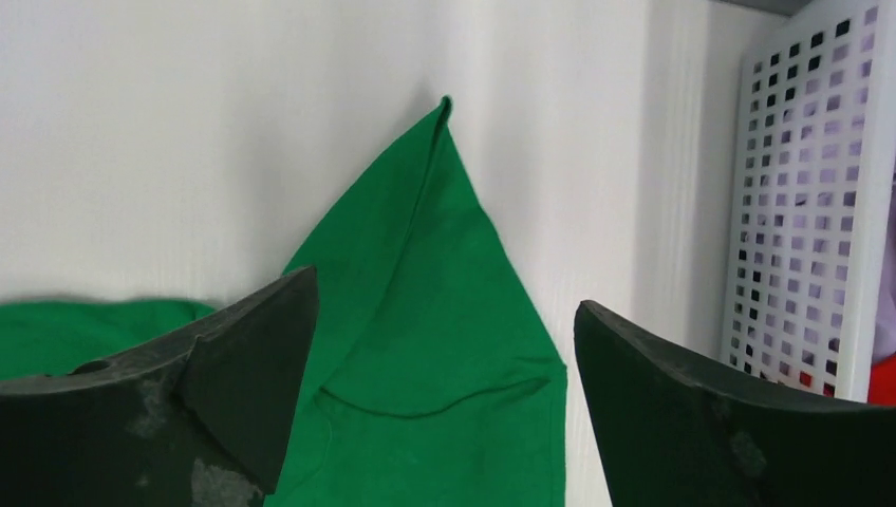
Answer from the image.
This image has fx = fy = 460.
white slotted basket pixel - x=803, y=211
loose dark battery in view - no
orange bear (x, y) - not in view
